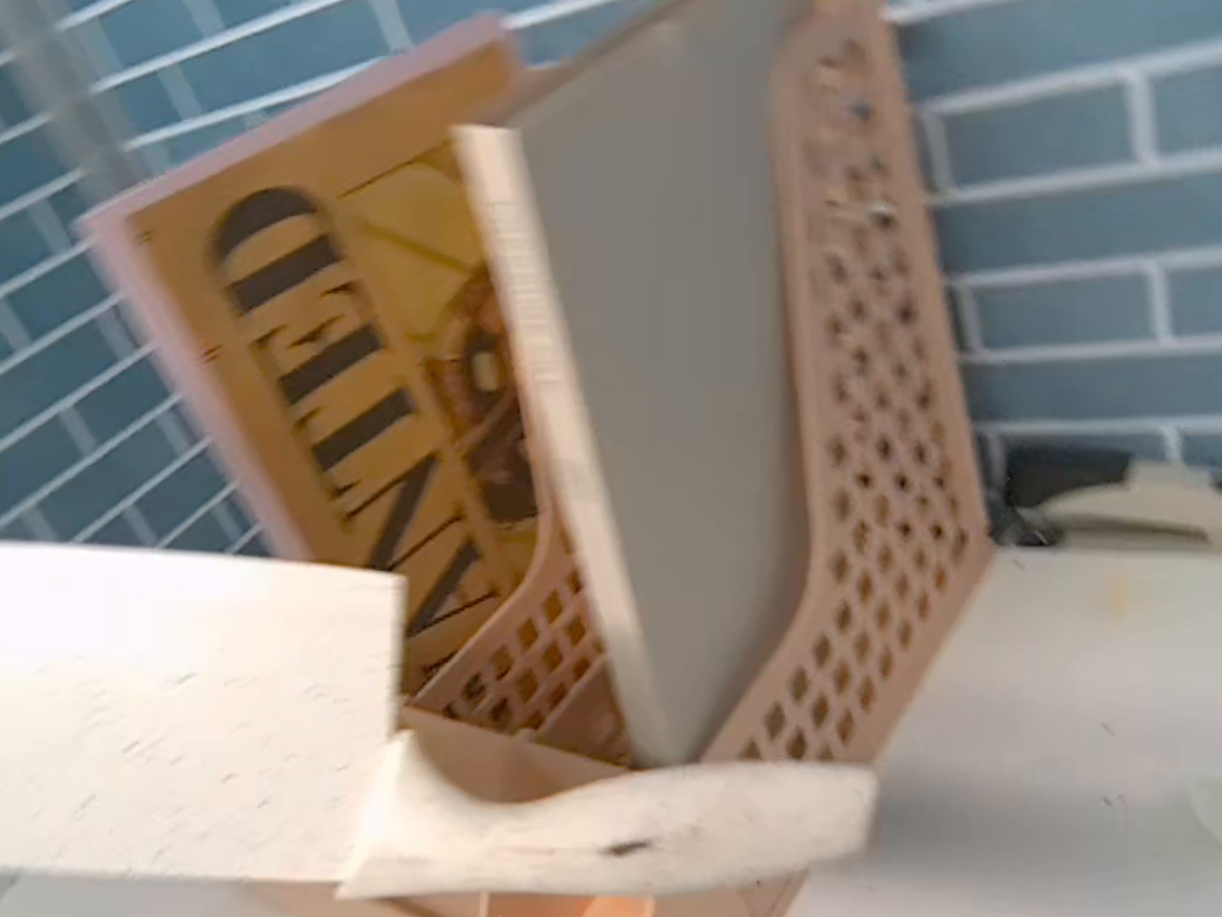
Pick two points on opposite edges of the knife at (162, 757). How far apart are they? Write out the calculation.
True size: about 7.0 cm
Opposite edges: (157, 876), (172, 553)
Size in pixels = sqrt((172 - 157)^2 + (876 - 553)^2) = 323 px
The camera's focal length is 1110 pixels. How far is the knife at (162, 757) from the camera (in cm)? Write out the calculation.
Depth = focal length * true size / size in pixels = 1110 * 7.0 / 323 = 24.1 cm
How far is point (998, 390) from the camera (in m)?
0.574
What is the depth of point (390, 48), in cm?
63.1
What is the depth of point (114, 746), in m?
0.255
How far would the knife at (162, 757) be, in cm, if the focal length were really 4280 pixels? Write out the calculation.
Depth = focal length * true size / size in pixels = 4280 * 7.0 / 323 = 92.8 cm
